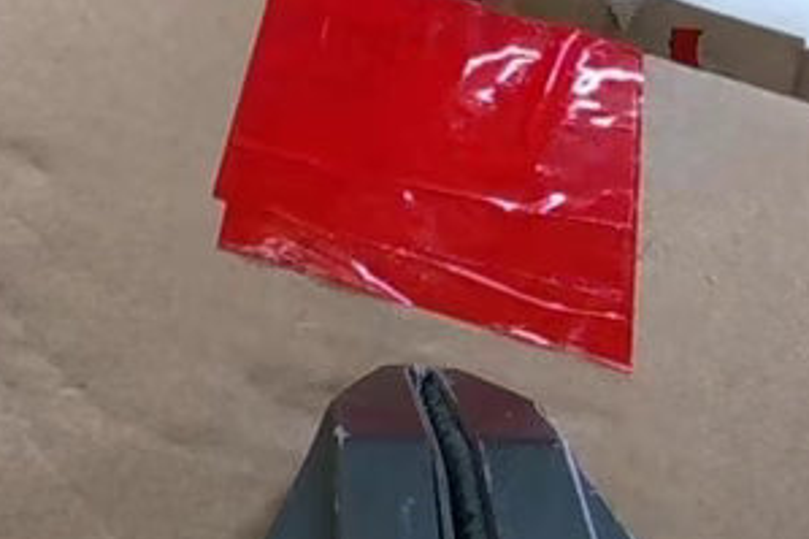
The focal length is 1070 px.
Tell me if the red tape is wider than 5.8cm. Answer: No.
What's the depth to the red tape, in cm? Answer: 11.7cm.
